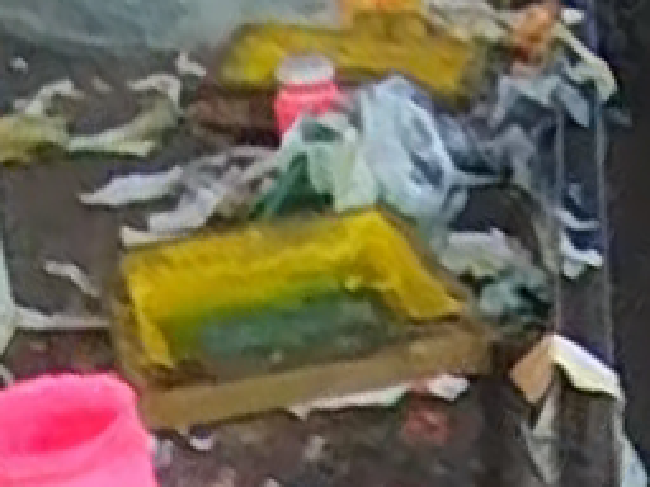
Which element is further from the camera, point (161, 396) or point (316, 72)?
point (316, 72)

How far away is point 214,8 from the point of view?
81.22 inches

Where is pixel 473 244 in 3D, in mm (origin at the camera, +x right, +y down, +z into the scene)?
(123, 1, 1392)

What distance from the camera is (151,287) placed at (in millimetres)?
1362

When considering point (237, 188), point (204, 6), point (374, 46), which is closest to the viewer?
point (237, 188)

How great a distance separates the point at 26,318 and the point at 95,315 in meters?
0.070

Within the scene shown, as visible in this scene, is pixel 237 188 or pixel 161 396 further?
pixel 237 188

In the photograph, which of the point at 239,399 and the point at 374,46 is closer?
the point at 239,399

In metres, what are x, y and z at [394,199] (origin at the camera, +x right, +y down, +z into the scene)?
(0.060, -0.039, 1.454)

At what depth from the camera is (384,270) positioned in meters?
1.359

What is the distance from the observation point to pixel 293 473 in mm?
1071

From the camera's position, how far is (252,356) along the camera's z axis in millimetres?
1163

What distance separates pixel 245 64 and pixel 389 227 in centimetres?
45.2

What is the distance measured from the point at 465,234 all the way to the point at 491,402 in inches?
10.79

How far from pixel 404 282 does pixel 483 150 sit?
0.836ft

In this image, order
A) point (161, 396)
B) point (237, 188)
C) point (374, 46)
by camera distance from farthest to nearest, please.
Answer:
point (374, 46)
point (237, 188)
point (161, 396)

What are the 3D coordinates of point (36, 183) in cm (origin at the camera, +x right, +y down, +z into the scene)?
(-27.9, -5.8, 163.5)

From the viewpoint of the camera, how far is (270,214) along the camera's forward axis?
55.32 inches

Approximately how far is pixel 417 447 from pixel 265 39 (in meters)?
0.780

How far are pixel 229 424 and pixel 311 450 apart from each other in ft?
0.316

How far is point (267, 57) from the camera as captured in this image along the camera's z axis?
5.840 ft

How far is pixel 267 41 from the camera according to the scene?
1.785 m

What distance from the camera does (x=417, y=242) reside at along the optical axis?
1392 mm
